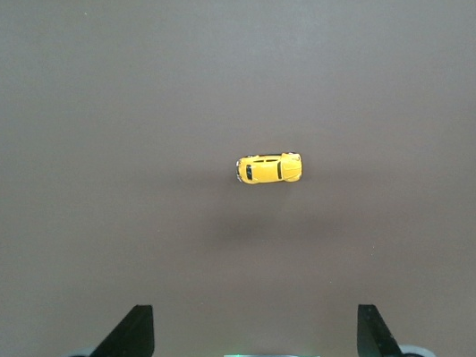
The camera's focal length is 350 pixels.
Please estimate how far the yellow car lies ahead of the gripper tips along its pointing axis. [cm] 41.2 centimeters
From the jaws, how far left or right is the yellow car? [cm] right by 1.6 centimeters
For the hand to aim right at the yellow car, up or down according to its camera? up
